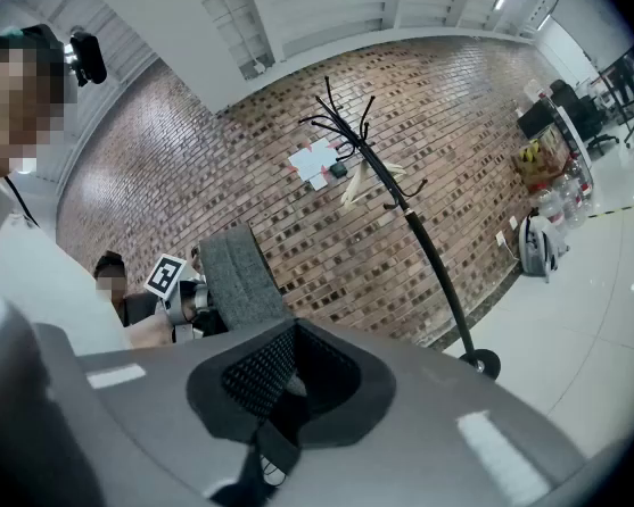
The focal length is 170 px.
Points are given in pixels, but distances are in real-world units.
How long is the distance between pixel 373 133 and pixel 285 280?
3.777 ft

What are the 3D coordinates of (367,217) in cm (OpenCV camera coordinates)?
(30.6, -21.3, 101.4)

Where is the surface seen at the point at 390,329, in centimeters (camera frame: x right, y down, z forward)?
(47.3, 48.5, 103.2)

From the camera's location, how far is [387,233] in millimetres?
1011

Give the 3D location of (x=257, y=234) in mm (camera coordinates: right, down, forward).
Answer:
(-380, -118, 1056)

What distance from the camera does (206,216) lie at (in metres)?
1.08

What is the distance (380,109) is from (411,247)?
3.318ft

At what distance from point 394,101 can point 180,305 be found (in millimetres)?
1649

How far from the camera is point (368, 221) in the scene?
3.329ft

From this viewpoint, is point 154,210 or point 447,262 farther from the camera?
point 154,210

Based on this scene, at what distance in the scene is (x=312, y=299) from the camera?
105.0cm

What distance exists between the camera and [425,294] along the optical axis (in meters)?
1.01

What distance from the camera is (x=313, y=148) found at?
40.17 inches

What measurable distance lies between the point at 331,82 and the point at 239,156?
969 mm

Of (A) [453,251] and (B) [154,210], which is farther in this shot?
(B) [154,210]

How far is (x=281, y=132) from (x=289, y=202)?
0.55 metres

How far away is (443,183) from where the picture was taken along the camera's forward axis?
38.47 inches

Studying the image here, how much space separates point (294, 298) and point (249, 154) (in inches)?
41.28

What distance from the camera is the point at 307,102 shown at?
1014 millimetres

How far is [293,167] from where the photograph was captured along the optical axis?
103.2cm
